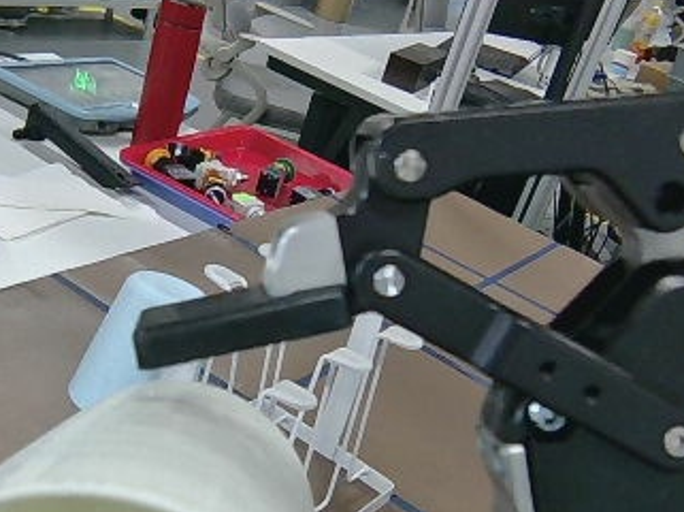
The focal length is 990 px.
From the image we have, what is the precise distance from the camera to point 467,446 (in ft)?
2.74

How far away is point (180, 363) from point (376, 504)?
1.872ft

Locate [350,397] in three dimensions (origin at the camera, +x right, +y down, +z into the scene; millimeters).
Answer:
(6, 105, 728)

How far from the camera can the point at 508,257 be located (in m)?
1.28

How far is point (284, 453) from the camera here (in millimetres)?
196

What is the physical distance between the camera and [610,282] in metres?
0.19

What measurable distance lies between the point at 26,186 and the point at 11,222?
10.6 centimetres

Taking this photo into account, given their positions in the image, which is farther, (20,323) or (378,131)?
(20,323)

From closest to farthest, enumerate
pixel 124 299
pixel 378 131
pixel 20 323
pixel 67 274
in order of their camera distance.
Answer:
pixel 378 131, pixel 124 299, pixel 20 323, pixel 67 274

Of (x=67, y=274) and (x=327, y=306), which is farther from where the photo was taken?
(x=67, y=274)

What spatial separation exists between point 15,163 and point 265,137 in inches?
16.19

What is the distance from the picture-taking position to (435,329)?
6.89 inches

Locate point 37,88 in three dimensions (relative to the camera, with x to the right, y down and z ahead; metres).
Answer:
(-0.443, -0.243, 1.426)

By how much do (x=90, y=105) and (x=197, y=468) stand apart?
4.399ft

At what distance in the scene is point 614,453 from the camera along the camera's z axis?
7.23 inches

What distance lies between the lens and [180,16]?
1317 millimetres

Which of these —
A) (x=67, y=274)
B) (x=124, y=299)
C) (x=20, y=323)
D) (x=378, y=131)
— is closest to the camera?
(x=378, y=131)

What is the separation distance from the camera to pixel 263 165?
1.48m

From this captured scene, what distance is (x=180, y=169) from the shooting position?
1314 mm

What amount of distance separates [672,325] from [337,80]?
1.97m

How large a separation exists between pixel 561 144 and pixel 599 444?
55 millimetres

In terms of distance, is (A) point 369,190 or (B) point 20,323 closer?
(A) point 369,190

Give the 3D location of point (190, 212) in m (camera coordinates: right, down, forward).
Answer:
(-0.190, -0.055, 1.238)
